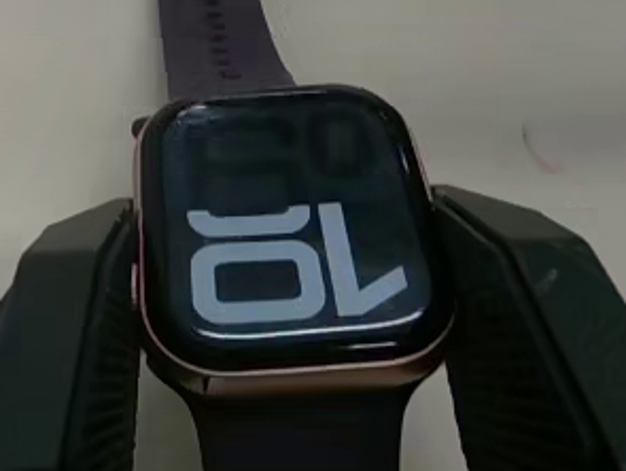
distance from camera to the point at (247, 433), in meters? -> The camera is 0.092 meters from the point at (247, 433).
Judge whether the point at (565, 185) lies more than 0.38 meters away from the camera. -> No
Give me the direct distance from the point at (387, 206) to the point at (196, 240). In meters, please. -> My estimate is 0.022 meters.
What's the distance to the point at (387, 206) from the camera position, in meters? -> Approximately 0.098 meters.
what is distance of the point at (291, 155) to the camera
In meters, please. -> 0.102 meters, roughly.
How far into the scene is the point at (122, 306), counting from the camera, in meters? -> Somewhere near 0.086 meters.
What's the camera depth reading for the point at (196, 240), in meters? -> Approximately 0.094 meters.
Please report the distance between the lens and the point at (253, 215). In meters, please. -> It's about 0.096 meters away.
